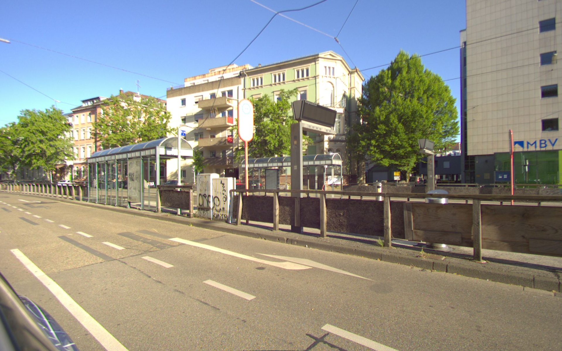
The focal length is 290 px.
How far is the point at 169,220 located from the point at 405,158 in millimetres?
27307

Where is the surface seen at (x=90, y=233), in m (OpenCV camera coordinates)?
(-5.10, 1.57, 7.99)

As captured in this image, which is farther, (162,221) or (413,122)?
(413,122)

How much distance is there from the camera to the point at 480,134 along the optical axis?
108 ft

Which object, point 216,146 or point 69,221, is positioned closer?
point 69,221

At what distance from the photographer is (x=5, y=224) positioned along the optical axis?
394 inches

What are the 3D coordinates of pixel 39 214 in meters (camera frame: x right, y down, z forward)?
(-10.45, 1.70, 12.89)

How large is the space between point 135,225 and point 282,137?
865 inches

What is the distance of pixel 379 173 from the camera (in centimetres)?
5023

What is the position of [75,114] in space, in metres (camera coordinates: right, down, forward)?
(-41.84, -12.16, 60.69)

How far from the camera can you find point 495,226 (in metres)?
4.47

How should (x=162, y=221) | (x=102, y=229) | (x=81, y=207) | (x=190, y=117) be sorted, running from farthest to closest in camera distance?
(x=190, y=117)
(x=81, y=207)
(x=162, y=221)
(x=102, y=229)

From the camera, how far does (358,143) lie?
32.6 m

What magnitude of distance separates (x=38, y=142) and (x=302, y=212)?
6188cm

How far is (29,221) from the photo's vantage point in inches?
417

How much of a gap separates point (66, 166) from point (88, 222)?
212 feet

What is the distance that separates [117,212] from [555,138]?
38.5 m

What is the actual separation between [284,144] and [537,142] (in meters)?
23.3

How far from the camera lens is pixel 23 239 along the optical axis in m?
7.33

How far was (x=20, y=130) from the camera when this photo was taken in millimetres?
50430

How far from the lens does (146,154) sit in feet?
39.5

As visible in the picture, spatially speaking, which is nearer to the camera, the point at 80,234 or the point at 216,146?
the point at 80,234

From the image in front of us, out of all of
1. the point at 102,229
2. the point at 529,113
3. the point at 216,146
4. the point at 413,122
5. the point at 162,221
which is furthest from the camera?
the point at 216,146
